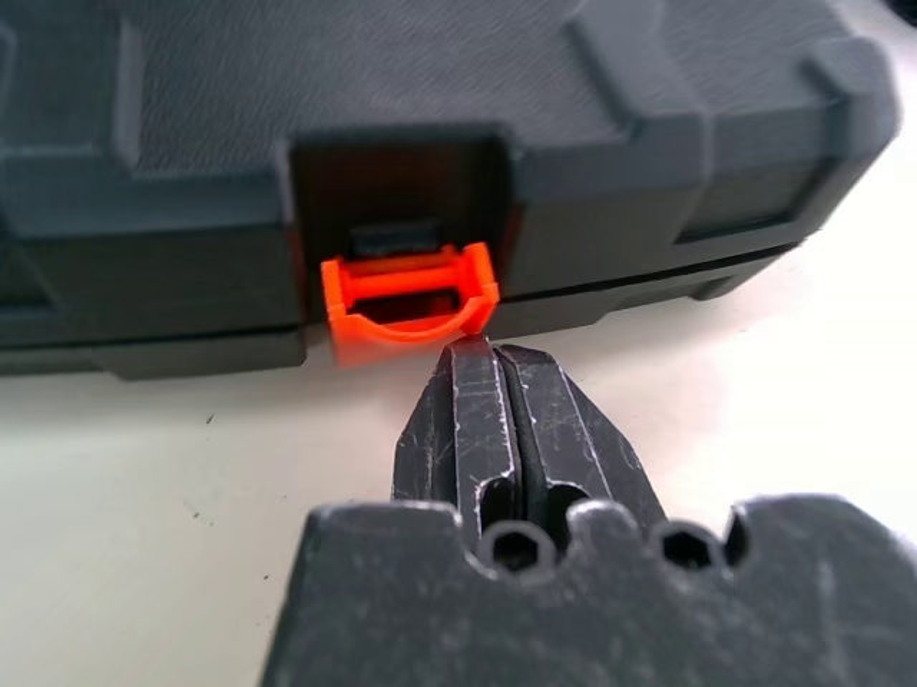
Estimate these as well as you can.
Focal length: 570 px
Operator: Longest visible extent of the orange latch, in inches?
Robot: about 1.1 inches
